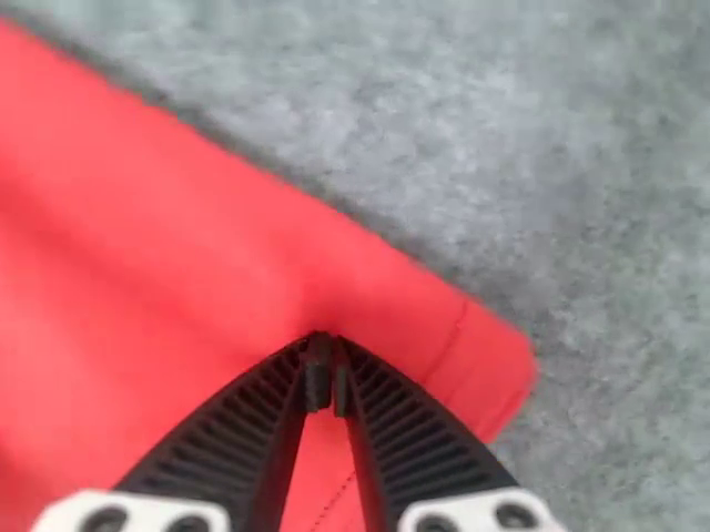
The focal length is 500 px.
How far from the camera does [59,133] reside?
101mm

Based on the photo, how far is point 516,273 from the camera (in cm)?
12.3

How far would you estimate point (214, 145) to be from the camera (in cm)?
10.7

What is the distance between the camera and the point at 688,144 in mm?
118

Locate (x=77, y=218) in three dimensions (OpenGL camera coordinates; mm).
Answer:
(-61, 10, -106)

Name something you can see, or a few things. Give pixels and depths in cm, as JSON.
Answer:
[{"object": "red shirt", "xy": [144, 256], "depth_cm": 11.0}]

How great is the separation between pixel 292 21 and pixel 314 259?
0.05 m

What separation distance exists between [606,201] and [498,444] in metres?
0.07

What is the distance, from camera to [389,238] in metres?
0.12

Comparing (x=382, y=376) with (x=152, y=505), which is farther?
(x=382, y=376)

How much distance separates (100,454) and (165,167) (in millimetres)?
71

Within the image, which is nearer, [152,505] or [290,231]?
[152,505]

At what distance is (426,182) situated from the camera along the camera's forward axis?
0.12m

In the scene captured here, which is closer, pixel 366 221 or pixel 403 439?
pixel 403 439

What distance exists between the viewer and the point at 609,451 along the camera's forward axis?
5.51 inches

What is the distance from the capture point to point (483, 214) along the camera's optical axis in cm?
11.9

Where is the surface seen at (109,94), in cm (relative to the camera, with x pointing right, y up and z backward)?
(-5.2, 3.5, -10.2)

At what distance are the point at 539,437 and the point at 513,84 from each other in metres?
0.09
